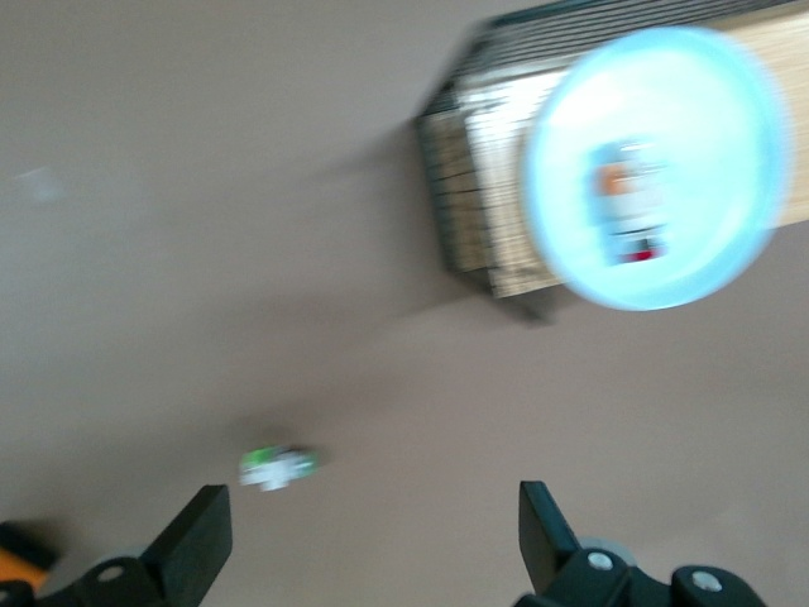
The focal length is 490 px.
(1) Which direction must the button at 626,209 be moved, horizontally, to be centred in the photograph?
A) right
B) left
Solution: B
(2) Camera directions only: what left/right, up/down and forward/back move takes the button at 626,209 to the plate at 708,141?
A) left: 70 mm; down: 53 mm; forward: 24 mm
B) left: 70 mm; up: 53 mm; forward: 24 mm
C) right: 70 mm; down: 53 mm; forward: 24 mm
D) right: 70 mm; up: 53 mm; forward: 24 mm
Solution: D
